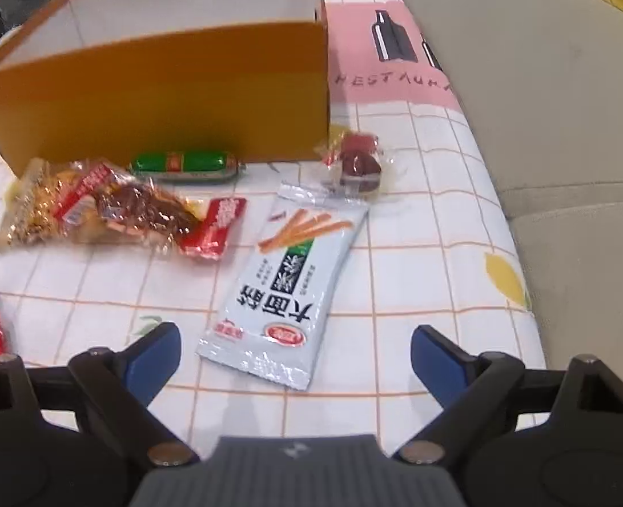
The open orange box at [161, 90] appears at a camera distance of 10.5 inches.
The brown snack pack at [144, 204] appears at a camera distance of 10.7 inches.
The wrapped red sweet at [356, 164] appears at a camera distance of 10.9 inches.
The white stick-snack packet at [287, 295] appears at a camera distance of 9.4 inches.
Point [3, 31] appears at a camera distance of 55.1 inches.
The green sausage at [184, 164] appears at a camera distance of 11.7 inches.
